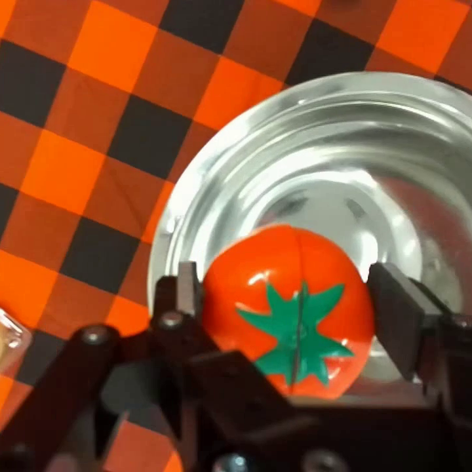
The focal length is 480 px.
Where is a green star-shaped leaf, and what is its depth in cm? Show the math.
Pixel: (290, 323)
Edges: (294, 294), (295, 382)
Span in the image = √((295 - 294)² + (382 - 294)²) = 88 px
True span ≈ 2.7 cm
Depth = focal length × true span / span in the image = 480 × 2.7 / 88 = 14.7 cm
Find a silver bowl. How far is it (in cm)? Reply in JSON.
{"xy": [372, 158], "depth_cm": 26.5}
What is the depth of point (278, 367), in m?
0.146
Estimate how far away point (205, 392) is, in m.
0.093
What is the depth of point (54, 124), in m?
0.289
